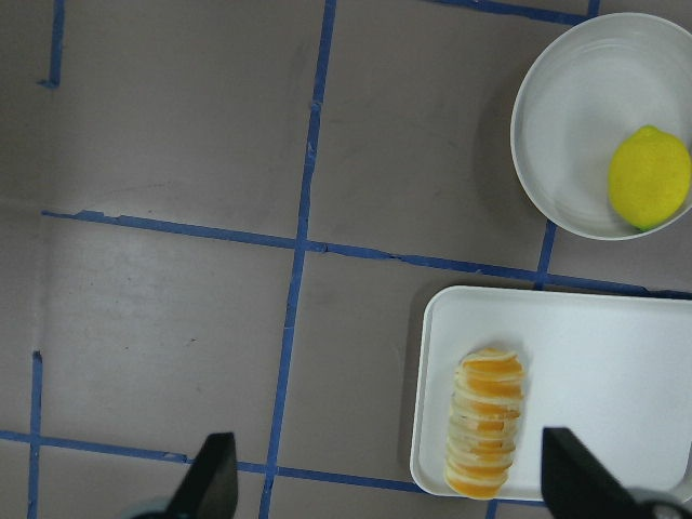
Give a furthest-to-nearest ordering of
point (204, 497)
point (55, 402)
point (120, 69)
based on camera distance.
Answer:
point (55, 402) → point (120, 69) → point (204, 497)

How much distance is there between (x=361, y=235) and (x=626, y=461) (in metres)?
0.364

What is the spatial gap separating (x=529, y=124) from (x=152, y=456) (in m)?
0.498

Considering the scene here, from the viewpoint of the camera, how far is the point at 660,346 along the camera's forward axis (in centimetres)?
50.2

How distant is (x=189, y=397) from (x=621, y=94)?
508 millimetres

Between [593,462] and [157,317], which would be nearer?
[593,462]

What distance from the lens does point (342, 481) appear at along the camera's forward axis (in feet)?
1.726

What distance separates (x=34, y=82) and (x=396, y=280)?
0.386 metres

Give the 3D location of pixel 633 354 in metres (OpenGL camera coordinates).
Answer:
(0.285, -0.095, -0.503)

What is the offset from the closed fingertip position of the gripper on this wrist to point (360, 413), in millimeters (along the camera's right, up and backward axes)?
(1, -100, -354)

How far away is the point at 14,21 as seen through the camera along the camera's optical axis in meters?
0.454

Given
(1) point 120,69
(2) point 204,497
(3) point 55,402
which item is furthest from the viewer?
(3) point 55,402

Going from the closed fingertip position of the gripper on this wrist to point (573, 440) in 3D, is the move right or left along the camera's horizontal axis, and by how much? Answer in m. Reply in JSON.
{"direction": "right", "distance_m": 0.048}

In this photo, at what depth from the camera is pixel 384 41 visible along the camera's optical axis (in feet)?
1.501

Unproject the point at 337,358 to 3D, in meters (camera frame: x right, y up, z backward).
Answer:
(-0.010, -0.099, -0.505)

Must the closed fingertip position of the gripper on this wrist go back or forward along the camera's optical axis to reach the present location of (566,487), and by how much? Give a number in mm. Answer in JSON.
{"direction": "back", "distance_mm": 31}

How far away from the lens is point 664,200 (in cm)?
42.5

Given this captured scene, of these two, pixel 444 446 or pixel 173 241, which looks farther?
pixel 444 446

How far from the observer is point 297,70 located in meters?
0.461

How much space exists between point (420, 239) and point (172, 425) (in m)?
0.315

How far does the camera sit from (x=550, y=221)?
0.484 meters

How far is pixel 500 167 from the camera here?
0.475 metres

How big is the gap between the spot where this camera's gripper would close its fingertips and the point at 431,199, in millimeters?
347

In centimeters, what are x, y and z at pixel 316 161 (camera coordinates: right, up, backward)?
(-3.0, 9.2, -47.4)

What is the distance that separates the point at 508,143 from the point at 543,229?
0.294 feet

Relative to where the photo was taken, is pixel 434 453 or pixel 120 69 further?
pixel 434 453

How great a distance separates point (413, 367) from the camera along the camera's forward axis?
1.664 ft
